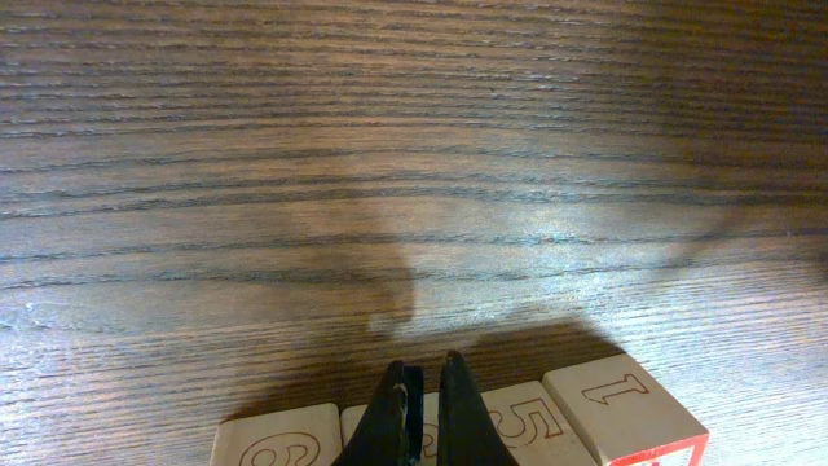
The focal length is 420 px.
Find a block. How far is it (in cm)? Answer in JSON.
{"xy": [289, 438], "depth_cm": 10.1}
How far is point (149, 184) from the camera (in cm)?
7.9
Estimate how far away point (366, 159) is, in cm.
8.7
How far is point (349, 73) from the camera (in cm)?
8.0
